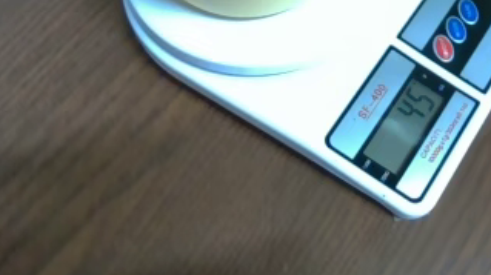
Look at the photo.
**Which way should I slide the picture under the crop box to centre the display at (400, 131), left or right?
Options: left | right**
left

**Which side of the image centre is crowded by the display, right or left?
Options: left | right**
right

